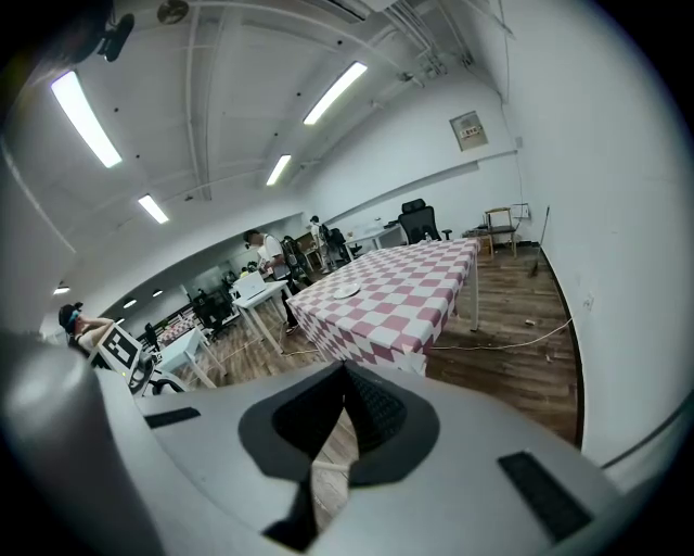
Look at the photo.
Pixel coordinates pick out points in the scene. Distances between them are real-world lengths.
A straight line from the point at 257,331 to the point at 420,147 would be 4.06 metres long.
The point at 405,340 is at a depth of 0.42 metres.
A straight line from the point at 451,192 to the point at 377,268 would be 2.49 metres long.
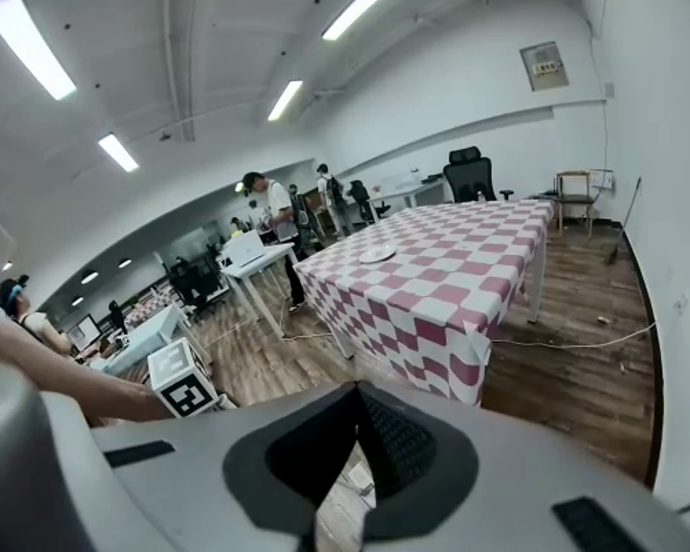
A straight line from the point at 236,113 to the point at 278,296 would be 3.90 metres long.
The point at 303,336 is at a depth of 1.84 metres.
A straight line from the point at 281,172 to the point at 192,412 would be 5.74 metres long.
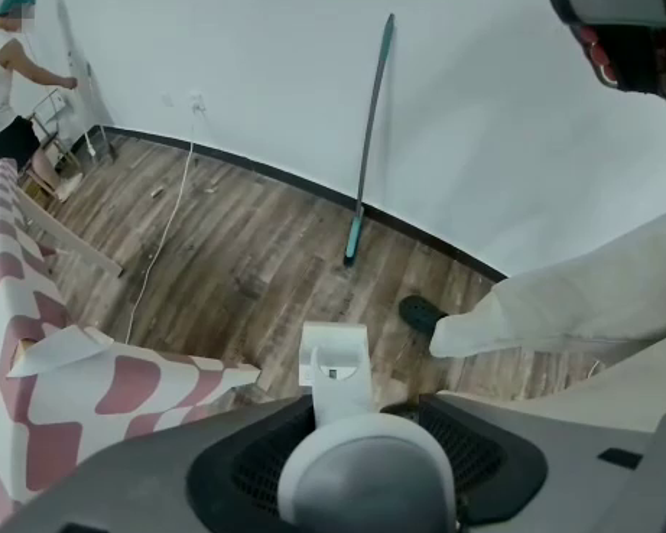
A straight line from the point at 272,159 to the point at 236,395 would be 1.02 metres long.
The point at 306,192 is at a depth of 1.09 metres.
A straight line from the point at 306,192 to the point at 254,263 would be 0.44 metres long.
